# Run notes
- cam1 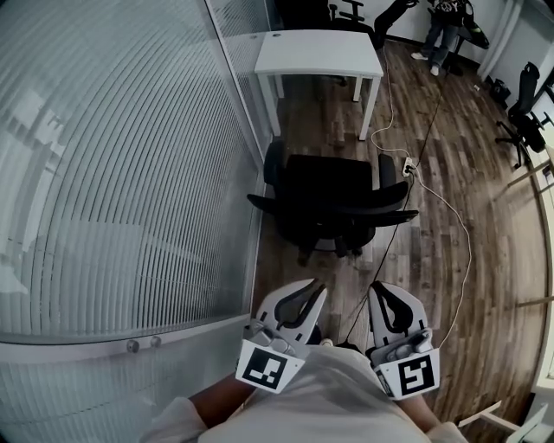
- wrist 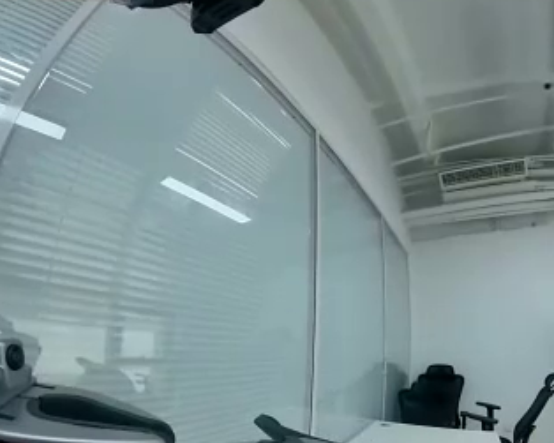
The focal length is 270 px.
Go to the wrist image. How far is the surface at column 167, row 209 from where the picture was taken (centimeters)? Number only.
65.1

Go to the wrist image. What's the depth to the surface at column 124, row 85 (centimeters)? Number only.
64.2

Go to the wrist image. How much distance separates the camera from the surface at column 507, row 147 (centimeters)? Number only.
234.1

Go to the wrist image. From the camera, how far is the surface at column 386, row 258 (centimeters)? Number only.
209.8

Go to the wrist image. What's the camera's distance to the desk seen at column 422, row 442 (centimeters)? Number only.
97.4

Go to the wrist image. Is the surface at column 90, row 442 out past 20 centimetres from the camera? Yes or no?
No

